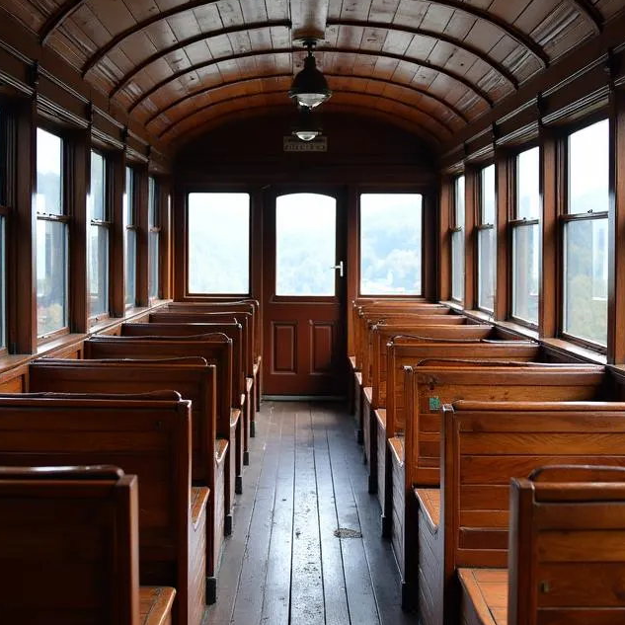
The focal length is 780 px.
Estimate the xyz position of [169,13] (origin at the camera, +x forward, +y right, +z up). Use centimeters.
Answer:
(445, -83, 174)

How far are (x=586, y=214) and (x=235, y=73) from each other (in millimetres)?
3280

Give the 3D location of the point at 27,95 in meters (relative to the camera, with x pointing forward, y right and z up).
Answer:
(3.81, -1.42, 1.08)

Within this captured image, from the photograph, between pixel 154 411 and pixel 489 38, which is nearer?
pixel 154 411

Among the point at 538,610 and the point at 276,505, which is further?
the point at 276,505

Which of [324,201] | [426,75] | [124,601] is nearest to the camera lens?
[124,601]

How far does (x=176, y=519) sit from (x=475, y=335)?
3.31 metres

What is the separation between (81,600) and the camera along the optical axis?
1.69 meters

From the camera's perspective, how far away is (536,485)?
1688 mm

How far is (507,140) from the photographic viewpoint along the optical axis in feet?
18.2

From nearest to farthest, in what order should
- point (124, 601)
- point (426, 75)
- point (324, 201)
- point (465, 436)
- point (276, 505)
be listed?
point (124, 601), point (465, 436), point (276, 505), point (426, 75), point (324, 201)

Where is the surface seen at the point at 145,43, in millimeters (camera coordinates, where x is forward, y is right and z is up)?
(4950, -1078, 1736)

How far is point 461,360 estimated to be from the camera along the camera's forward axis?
3775 millimetres

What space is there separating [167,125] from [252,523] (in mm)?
4087

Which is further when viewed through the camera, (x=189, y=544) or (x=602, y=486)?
(x=189, y=544)

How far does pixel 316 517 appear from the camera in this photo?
14.7ft

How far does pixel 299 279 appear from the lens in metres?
8.37

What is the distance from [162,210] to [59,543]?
21.1ft

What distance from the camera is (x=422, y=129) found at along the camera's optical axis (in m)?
7.80

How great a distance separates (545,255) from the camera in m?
4.77

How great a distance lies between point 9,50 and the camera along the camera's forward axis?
3.49m

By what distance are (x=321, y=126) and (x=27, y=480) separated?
20.1ft

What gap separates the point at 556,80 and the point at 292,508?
2.93 m
